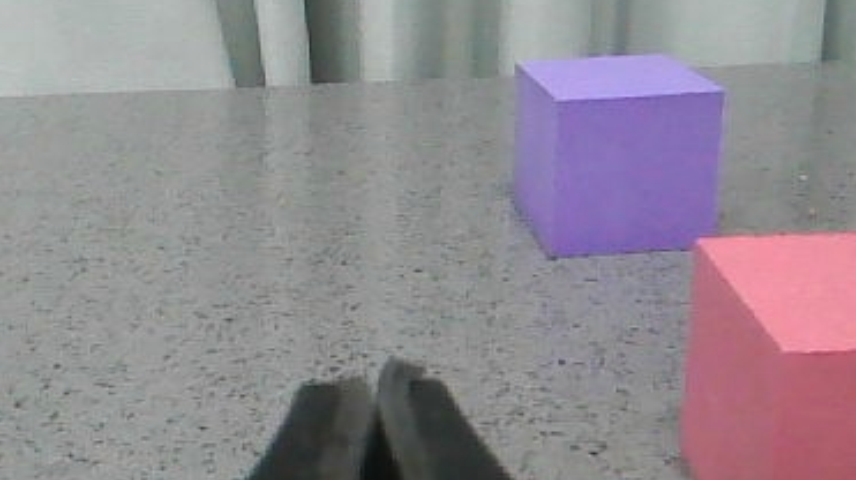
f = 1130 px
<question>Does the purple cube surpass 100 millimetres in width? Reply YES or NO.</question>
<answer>NO</answer>
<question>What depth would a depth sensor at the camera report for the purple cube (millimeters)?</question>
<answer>397 millimetres</answer>
